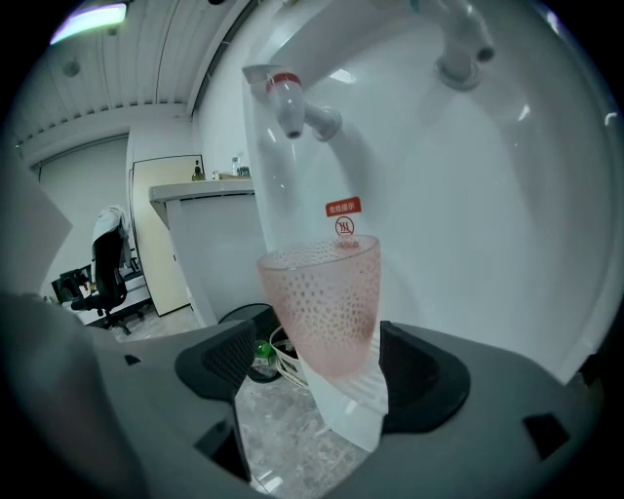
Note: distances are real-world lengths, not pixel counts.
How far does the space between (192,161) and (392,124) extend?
2284 mm

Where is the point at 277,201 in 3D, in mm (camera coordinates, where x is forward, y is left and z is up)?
(141, 35, 47)

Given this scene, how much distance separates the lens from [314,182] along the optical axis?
0.126m

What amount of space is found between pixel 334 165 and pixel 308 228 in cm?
6.2

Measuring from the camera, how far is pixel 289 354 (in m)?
0.390

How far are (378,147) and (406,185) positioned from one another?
33mm

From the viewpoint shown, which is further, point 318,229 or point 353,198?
point 318,229

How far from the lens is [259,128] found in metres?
0.128

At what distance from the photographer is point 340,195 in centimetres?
11.1

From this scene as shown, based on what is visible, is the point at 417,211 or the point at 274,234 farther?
the point at 274,234

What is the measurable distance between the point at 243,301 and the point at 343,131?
66.6cm

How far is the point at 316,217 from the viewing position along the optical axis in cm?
13.2

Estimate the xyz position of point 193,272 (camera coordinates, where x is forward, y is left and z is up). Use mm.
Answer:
(426, 413, -84)

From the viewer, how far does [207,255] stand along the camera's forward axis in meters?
0.474

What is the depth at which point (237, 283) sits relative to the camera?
56.7 centimetres

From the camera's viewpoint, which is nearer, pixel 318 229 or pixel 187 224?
pixel 318 229

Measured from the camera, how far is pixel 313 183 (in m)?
0.127
